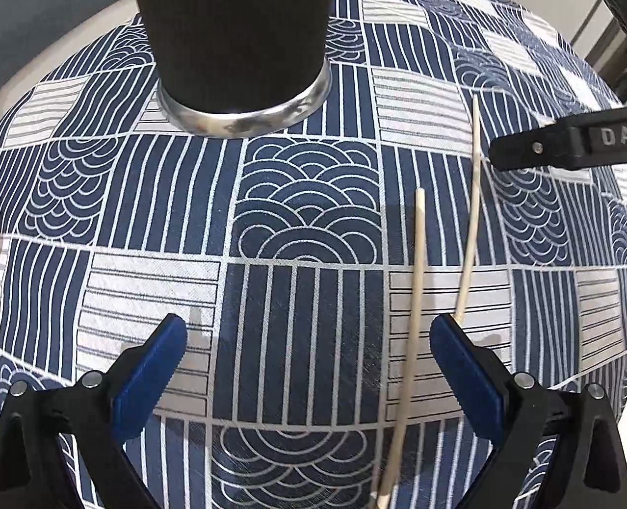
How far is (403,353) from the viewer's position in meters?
0.129

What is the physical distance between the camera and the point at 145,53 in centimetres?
17.3

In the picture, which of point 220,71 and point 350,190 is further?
point 350,190

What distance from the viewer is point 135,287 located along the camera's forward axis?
0.410 ft

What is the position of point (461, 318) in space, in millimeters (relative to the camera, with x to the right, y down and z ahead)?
(73, 33, 135)

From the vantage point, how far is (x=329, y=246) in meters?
0.141

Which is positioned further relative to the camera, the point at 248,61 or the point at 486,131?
the point at 486,131

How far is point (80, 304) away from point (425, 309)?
17.1 centimetres

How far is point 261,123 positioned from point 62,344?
16.2 centimetres

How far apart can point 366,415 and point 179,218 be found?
0.416 feet

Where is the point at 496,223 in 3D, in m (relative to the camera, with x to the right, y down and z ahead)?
(0.109, -0.016, 0.155)

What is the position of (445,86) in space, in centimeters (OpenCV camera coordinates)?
(10.1, -12.5, 18.8)

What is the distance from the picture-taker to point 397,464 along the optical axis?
111 mm

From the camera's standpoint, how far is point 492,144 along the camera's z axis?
13.2cm

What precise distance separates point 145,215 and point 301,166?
8.5 centimetres

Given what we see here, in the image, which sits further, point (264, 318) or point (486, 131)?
point (486, 131)

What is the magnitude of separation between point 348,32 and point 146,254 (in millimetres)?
224

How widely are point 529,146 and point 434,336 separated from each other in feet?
0.314

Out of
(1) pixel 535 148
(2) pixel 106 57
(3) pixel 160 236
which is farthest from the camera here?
(2) pixel 106 57

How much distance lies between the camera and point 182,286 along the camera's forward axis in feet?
0.421

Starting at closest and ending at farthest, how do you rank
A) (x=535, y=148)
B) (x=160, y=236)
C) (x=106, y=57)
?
(x=535, y=148), (x=160, y=236), (x=106, y=57)

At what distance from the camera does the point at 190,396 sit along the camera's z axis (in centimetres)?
11.4

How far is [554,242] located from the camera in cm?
15.7
